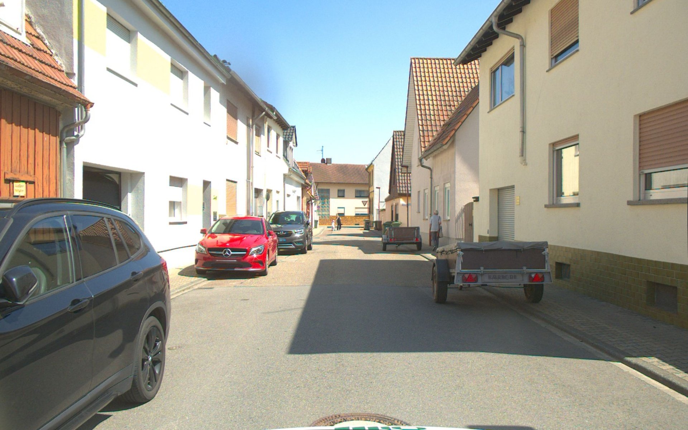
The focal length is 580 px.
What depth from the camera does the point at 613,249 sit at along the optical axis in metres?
9.65

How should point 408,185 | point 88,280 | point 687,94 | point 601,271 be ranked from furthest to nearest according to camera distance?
point 408,185 → point 601,271 → point 687,94 → point 88,280

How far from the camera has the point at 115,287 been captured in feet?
13.2

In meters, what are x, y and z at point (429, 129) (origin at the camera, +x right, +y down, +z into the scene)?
(3.90, -3.82, 28.33)

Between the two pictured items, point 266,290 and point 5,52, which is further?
point 266,290

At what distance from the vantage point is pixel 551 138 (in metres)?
12.4

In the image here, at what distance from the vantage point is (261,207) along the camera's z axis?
29.2 meters

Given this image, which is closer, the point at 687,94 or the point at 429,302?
the point at 687,94

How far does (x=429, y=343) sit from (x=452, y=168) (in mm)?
16761

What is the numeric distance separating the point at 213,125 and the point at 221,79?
5.00ft

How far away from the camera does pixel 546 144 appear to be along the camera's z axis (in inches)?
504

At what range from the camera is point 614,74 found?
378 inches

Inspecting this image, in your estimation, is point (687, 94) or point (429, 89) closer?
point (687, 94)

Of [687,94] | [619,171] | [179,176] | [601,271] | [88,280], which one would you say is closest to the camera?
[88,280]

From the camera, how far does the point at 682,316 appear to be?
25.1 feet

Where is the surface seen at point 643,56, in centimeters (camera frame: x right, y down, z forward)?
(443, -223, 872)

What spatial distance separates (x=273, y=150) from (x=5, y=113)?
24119 millimetres

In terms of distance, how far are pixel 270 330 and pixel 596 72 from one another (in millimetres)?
7176

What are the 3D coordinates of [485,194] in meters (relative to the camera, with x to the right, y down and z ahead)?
(4.23, -0.49, 17.96)

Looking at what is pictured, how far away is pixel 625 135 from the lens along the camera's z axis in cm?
923

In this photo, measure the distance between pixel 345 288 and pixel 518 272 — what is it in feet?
12.8

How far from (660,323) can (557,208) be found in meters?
4.44

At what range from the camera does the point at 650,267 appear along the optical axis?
8.49 m
